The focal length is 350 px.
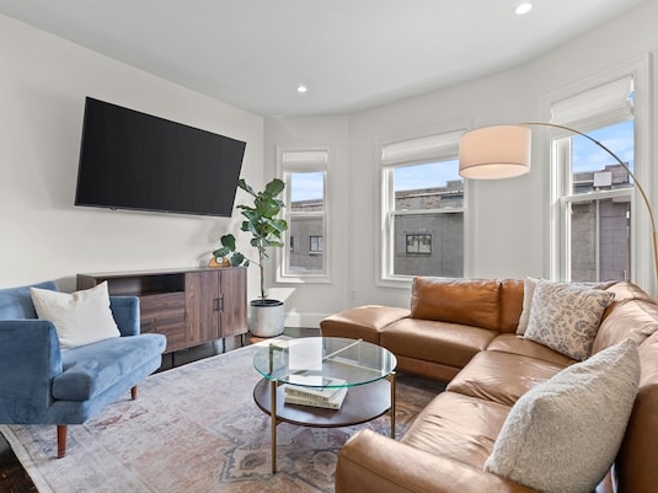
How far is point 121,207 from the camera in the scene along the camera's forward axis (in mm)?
3059

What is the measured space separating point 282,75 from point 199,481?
11.0 ft

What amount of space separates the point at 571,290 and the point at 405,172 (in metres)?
2.40

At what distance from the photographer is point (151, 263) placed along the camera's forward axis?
11.5 ft

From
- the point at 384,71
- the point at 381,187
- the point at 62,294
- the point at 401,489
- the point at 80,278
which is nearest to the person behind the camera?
the point at 401,489

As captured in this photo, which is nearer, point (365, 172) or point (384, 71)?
point (384, 71)

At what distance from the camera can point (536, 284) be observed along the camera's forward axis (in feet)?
8.20

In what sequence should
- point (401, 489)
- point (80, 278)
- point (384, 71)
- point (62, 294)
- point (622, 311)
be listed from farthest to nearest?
point (384, 71) → point (80, 278) → point (62, 294) → point (622, 311) → point (401, 489)

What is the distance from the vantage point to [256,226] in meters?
4.03

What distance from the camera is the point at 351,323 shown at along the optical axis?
9.40ft

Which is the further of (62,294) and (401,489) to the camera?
(62,294)

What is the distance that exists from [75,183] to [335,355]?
8.67 ft

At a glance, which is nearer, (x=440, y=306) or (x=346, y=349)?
(x=346, y=349)

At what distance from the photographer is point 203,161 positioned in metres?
3.59

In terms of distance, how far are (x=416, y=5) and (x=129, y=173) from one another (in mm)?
2656

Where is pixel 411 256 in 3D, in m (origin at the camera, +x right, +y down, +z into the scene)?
(0.98, 0.12, 4.19)

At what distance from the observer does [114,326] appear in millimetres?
2372

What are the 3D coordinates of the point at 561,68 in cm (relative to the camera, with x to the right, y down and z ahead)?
(198, -152, 302)

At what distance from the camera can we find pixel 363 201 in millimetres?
4394

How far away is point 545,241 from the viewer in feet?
10.4

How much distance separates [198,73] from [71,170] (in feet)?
4.84

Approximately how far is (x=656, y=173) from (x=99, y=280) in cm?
422

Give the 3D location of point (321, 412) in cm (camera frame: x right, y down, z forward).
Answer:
(-4, 81, 172)
